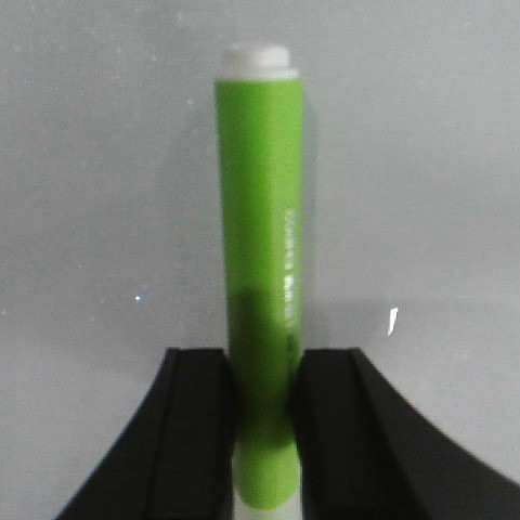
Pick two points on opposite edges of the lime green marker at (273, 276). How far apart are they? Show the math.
Physical size ~ 1.4 cm
Edges: (226, 276), (300, 276)
Size in pixels = 300 - 226 = 74 px
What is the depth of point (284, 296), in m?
0.099
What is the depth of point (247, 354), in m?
0.103
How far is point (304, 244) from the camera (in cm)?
12.4
